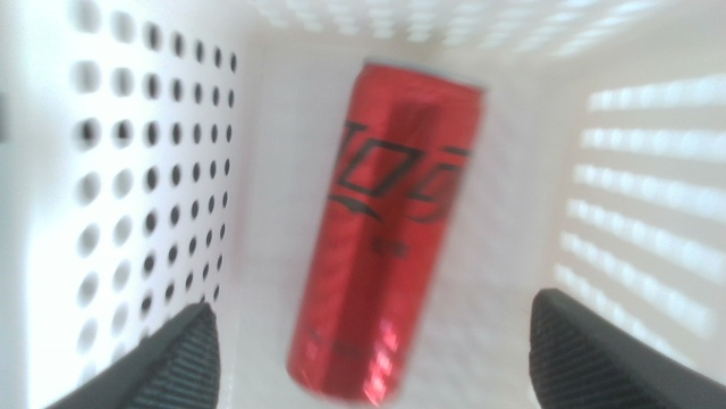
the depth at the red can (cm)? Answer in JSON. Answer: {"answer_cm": 21.4}
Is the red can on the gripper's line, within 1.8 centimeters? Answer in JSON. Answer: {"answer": false}
